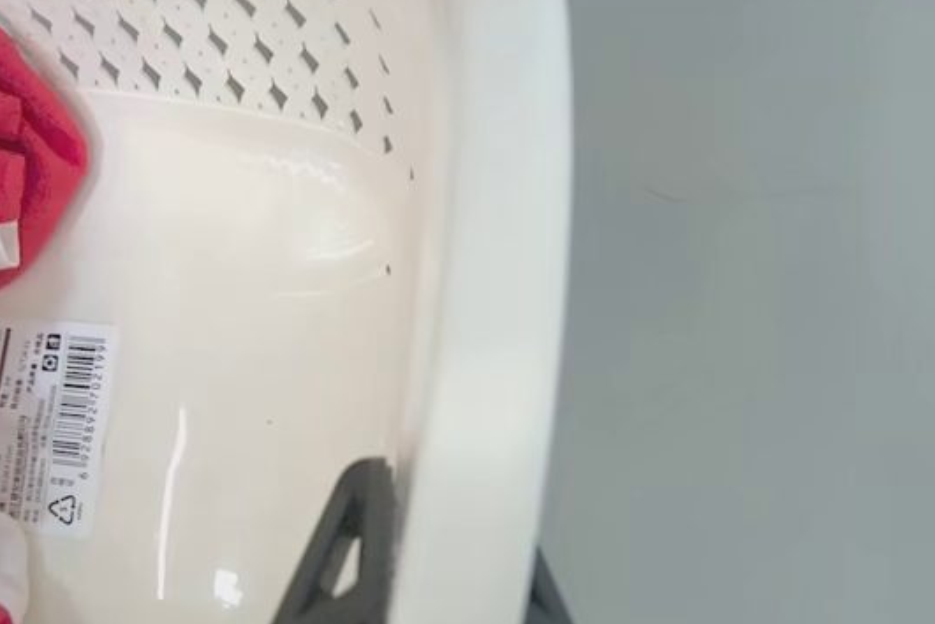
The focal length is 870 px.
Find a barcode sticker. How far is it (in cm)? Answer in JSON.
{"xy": [32, 372], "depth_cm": 22.6}
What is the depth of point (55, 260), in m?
0.231
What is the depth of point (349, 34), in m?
0.174
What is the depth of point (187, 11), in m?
0.185
